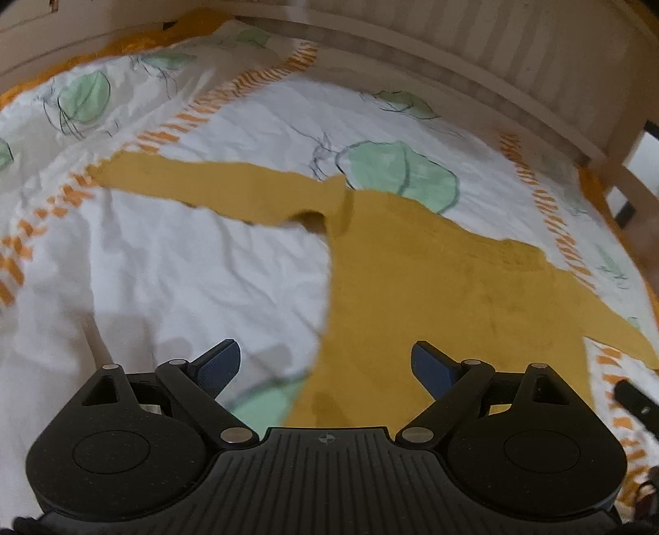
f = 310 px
**What's the distance from my viewpoint to pixel <416, 44>?**
33.6 inches

**In terms of distance from the camera, by what margin does pixel <284, 147> exceed pixel <489, 403>?**
15.1 inches

**What is the true 3D distance from pixel <181, 117> to pixel <526, 136>?**
46.9 inches

**How far away from the viewer does pixel <181, 117> sit?**
18.7 inches

**Give an estimate of the distance between pixel <284, 147> and pixel <416, 44>.**
33.3 inches

**Find the real distance, not the image one, between pixel <489, 403> and pixel <246, 312>.**
8.2 inches

